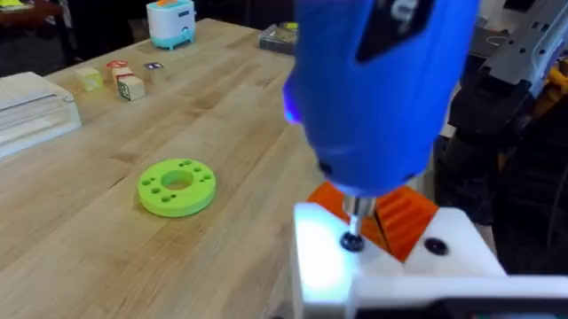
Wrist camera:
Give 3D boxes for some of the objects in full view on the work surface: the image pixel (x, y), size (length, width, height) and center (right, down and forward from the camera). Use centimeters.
- green plastic ring: [180, 187]; [8.5, 8.0, 2.1]; [-12.6, 3.6, 38.3] cm

